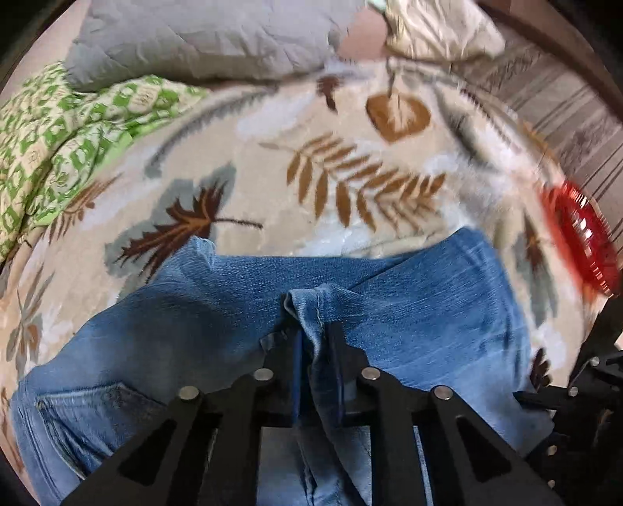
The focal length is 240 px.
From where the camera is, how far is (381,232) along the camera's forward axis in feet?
0.589

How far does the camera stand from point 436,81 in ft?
1.141

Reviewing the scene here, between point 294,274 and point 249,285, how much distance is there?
0.024m

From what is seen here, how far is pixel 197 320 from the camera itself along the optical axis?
0.356 ft

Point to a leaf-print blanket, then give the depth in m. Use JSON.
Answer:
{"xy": [351, 187], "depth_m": 0.202}

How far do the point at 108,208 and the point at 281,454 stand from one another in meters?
0.277

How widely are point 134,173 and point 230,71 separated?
0.222 m

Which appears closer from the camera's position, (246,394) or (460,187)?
(246,394)

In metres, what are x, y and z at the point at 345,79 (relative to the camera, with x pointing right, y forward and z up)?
(0.058, 0.296, 0.304)

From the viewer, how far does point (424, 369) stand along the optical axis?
110mm

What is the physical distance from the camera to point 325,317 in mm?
111

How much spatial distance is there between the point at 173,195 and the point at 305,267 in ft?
0.517

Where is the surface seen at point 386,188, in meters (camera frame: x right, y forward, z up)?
(0.069, 0.203, 0.073)

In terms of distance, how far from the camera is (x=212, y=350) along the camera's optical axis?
0.107 meters

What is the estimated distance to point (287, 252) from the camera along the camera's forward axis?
17.0 cm

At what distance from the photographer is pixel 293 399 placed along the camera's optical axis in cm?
6.7

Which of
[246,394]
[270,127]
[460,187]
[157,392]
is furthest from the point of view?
[270,127]

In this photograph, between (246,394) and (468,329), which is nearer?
(246,394)
